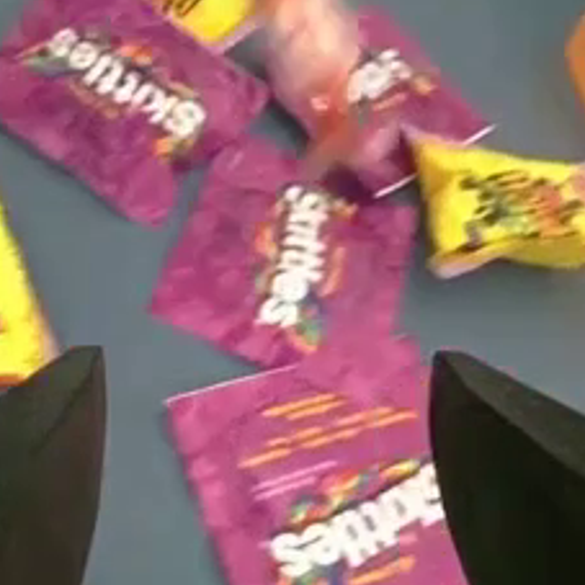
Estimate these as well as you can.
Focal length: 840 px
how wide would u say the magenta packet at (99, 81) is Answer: ~0.080 m.
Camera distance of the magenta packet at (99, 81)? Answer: ~0.273 m.
